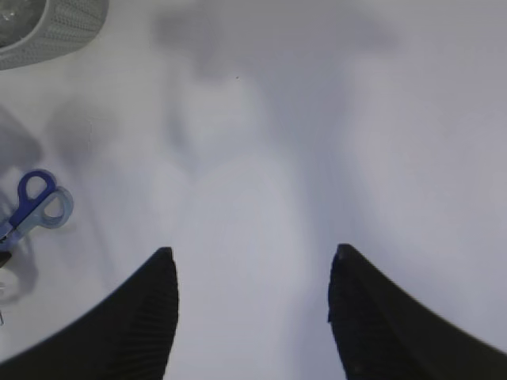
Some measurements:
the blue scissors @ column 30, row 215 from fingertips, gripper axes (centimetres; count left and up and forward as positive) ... (18.5, -9.6, 19.5)
